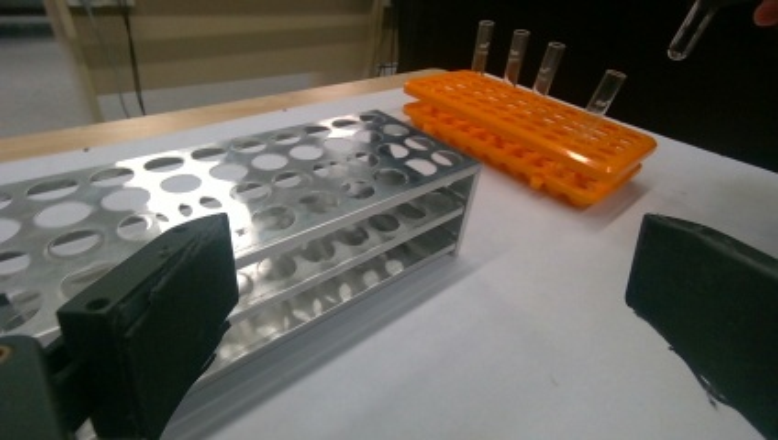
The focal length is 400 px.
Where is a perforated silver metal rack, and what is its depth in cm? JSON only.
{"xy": [342, 191], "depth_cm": 20.3}
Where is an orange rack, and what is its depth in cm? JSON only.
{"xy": [553, 143], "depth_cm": 35.1}
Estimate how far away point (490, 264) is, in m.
0.283
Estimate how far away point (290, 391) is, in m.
0.191
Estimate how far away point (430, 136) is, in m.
0.270
